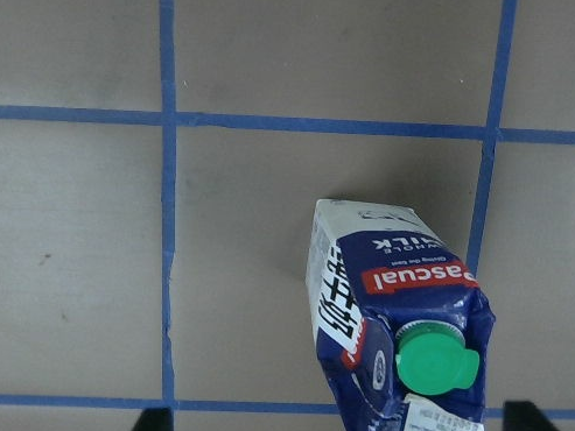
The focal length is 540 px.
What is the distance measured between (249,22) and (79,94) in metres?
0.13

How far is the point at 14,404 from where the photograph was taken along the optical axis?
17.92 inches

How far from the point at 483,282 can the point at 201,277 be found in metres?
0.23

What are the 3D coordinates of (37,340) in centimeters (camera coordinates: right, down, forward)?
(-20.2, 10.1, 43.9)

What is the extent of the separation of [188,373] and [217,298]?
0.236 ft

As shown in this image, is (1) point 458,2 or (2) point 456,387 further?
(1) point 458,2

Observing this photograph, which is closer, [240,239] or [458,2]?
[458,2]

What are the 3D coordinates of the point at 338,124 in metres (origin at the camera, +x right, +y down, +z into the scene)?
(0.038, -0.067, 0.395)

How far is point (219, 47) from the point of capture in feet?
1.25

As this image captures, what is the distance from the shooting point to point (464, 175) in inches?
15.96

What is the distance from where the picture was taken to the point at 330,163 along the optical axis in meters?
0.40

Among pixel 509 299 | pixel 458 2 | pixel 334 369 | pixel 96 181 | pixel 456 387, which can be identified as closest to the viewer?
pixel 456 387

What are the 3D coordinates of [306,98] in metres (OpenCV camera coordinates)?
(0.014, -0.085, 0.390)

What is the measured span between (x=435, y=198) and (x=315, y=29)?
154 millimetres

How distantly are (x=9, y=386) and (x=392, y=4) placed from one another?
426mm

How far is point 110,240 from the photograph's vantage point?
0.42m

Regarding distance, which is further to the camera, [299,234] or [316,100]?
[299,234]

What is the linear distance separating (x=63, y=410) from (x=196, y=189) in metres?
0.23

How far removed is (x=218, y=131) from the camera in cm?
39.6

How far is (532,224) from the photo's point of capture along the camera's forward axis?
416 mm

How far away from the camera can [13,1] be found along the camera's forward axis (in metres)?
0.37

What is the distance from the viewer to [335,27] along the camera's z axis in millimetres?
377

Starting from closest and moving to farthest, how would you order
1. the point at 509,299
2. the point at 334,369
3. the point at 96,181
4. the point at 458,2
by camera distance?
the point at 334,369 → the point at 458,2 → the point at 96,181 → the point at 509,299
